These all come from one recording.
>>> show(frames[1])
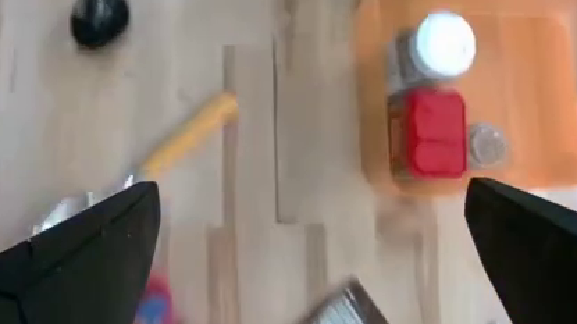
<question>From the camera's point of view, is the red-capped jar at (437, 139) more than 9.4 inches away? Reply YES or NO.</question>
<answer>YES</answer>
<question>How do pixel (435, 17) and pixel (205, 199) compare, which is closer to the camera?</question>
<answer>pixel (435, 17)</answer>
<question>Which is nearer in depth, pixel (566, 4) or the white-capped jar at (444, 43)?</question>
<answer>white-capped jar at (444, 43)</answer>
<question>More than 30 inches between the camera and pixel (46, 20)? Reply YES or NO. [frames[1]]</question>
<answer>NO</answer>
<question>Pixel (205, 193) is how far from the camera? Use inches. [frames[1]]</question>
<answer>14.7</answer>
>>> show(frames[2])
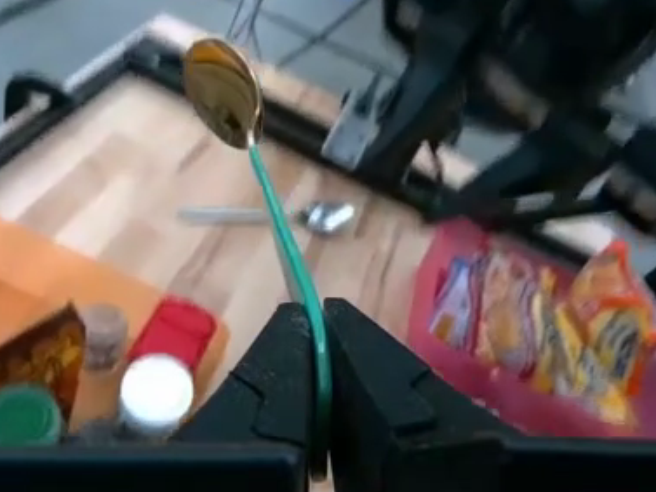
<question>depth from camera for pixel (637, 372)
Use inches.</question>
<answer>23.8</answer>
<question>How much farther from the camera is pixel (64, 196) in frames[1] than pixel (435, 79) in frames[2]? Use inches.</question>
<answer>2.3</answer>
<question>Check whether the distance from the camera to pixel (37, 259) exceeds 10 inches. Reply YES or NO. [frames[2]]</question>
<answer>YES</answer>
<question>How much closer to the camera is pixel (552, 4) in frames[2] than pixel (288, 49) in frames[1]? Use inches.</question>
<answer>5.8</answer>
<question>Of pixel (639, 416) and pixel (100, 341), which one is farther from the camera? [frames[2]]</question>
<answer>pixel (639, 416)</answer>
